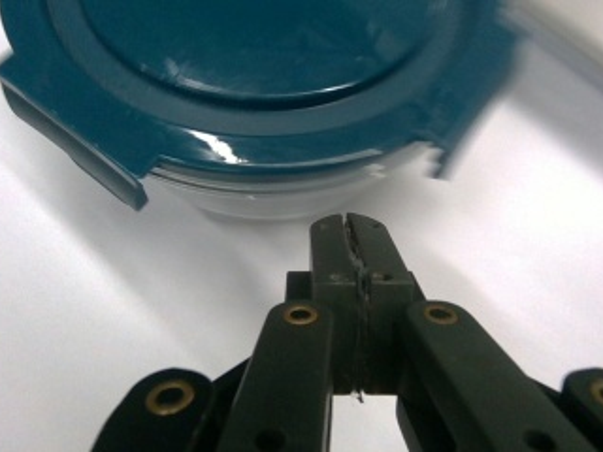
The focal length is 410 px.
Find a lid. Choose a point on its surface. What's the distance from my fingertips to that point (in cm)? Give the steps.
Where the fingertips would meet: at (342, 249), depth ≈ 11.2 cm
Lid: at (232, 89), depth ≈ 10.4 cm
Ahead = object depth − fingertip depth = 10.4 − 11.2 = -0.8 cm
Right of the fingertips ≈ -2.8 cm
Down from the fingertips ≈ -4.1 cm
Straight-line distance = √(ahead² + right² + down²) = √((-0.8)² + (-2.8)² + (-4.1)²) = 5.0 cm
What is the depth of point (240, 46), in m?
0.109
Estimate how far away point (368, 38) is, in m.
0.112
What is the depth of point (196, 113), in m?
0.103
